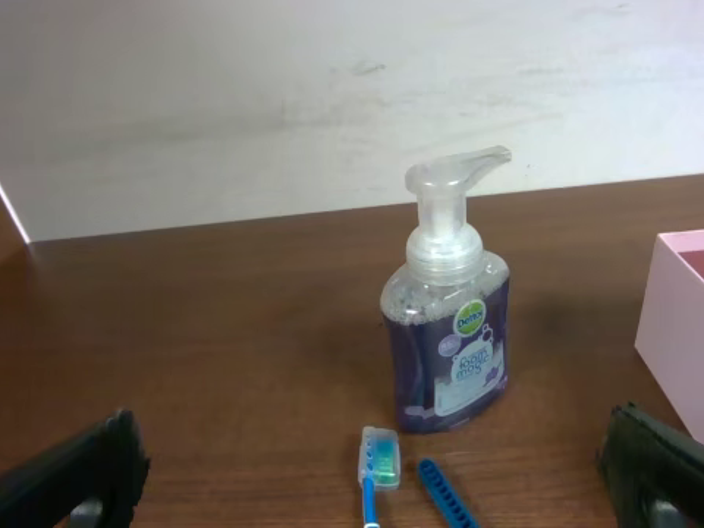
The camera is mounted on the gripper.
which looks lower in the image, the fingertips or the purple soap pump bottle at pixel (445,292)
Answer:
The fingertips are lower in the image.
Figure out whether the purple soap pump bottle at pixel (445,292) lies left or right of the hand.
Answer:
Hmm, right.
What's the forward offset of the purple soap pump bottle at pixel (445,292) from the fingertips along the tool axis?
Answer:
Around 6.0 inches forward.
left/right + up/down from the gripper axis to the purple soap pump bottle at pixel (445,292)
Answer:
You'd move 1.5 inches right and 2.1 inches down.
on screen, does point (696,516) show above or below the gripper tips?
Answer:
In the image, point (696,516) is below the gripper tips.
